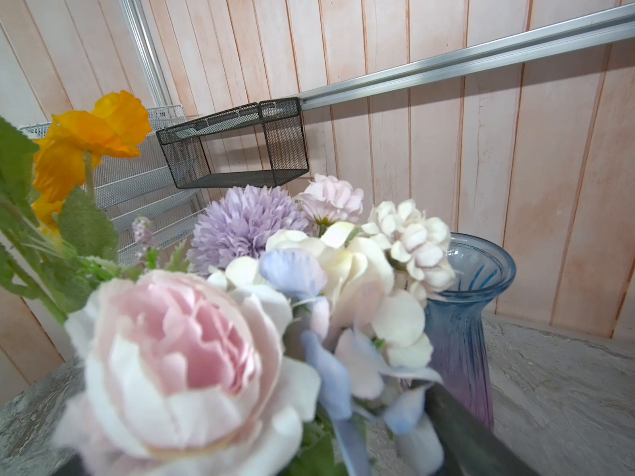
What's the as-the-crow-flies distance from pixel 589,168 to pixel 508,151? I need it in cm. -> In the real scene, pixel 589,168 and pixel 508,151 are separated by 8.9 centimetres, point to point.
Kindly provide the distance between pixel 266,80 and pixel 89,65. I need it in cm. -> Pixel 89,65 lies at a distance from pixel 266,80 of about 42.8 centimetres.
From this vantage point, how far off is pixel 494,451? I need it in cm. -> The scene depth at pixel 494,451 is 6.5 centimetres.
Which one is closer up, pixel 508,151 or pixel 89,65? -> In this photo, of pixel 508,151 and pixel 89,65, the one closer to the camera is pixel 508,151.
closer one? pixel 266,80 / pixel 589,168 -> Of pixel 266,80 and pixel 589,168, the camera is closer to pixel 589,168.
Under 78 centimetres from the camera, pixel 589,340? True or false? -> True
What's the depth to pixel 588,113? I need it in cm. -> From the lens, pixel 588,113 is about 36.2 centimetres away.
